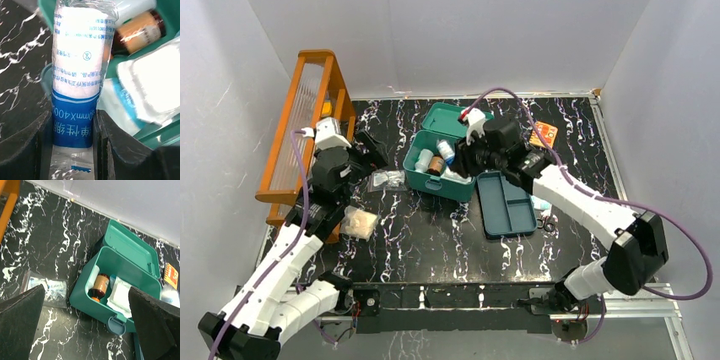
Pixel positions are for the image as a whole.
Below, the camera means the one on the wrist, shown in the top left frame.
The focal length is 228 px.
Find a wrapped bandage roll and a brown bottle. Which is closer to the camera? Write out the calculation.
Wrapped bandage roll: at (79, 56), depth ≈ 11.7 cm
Brown bottle: at (138, 30), depth ≈ 30.7 cm
Comparison: 11.7 < 30.7
Answer: wrapped bandage roll
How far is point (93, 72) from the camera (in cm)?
12.1
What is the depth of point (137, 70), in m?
0.296
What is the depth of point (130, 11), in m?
0.321
